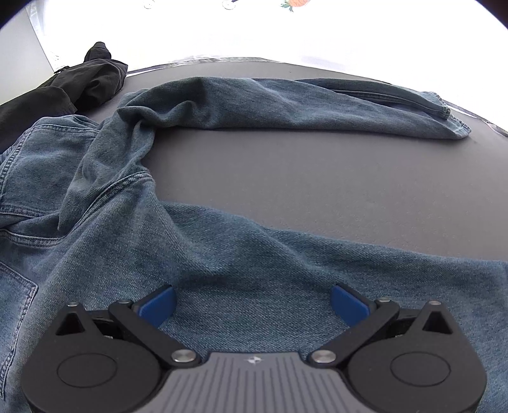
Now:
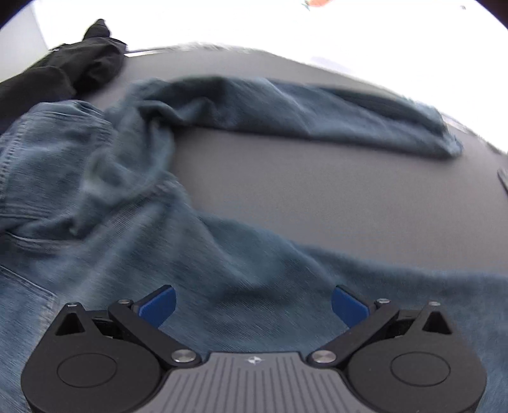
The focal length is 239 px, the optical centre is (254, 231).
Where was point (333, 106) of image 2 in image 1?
[321, 96]
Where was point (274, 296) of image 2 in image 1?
[240, 286]
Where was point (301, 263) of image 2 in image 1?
[273, 248]
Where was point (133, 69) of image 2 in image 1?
[131, 86]
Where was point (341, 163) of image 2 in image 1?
[330, 149]
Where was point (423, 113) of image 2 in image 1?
[421, 98]
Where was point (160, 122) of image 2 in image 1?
[142, 124]
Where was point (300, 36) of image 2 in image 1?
[289, 38]
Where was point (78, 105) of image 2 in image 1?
[75, 118]
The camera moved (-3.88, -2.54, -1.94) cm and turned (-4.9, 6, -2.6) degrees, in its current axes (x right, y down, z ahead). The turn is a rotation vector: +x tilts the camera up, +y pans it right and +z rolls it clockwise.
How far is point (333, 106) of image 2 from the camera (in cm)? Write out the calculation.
Same point in image 1: (321, 96)
Lens distortion: too large to triangulate
Depth: about 28.1 cm
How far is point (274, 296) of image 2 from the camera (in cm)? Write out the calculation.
Same point in image 1: (240, 286)
Lens distortion: small
With the camera's turn undone = (240, 286) rotated by (4.9, -6, 2.6) degrees = (213, 264)
Shift in x = 213 - 274 = -61 px
Pixels from centre = 213 - 254 = -41 px
Depth = (focal length * move right - pixels from centre * move ahead) / shift = (239 * (-3.88) - (-41) * (-1.94)) / (-61) = (-927.32 - 79.54) / (-61) = -1006.86 / (-61) = 16.5 cm
